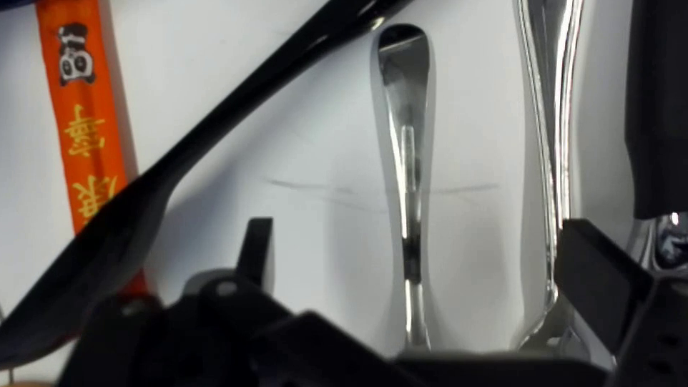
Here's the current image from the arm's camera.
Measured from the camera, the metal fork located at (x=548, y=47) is 7.6 inches away.
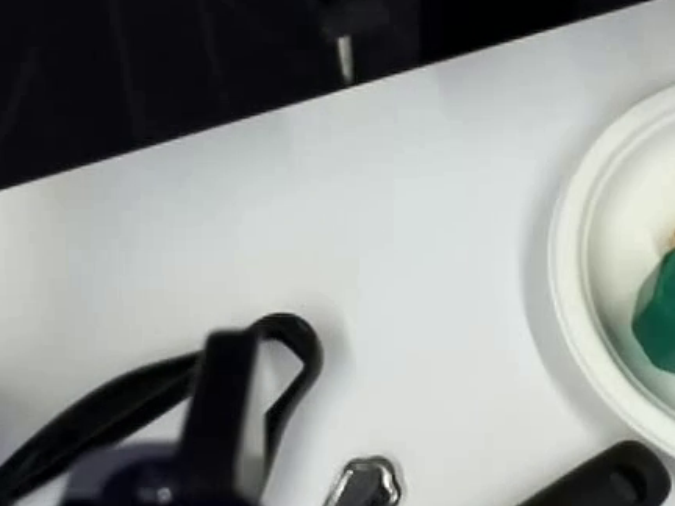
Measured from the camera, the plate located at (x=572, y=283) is 16.0 inches away.
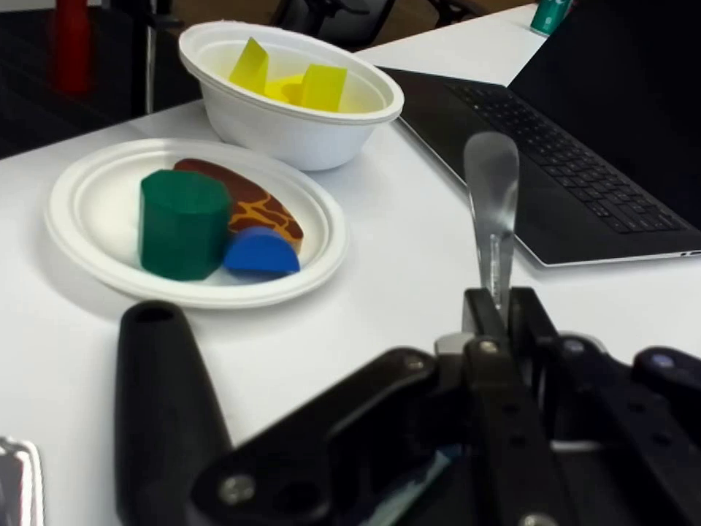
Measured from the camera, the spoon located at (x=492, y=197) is 7.0 inches away.
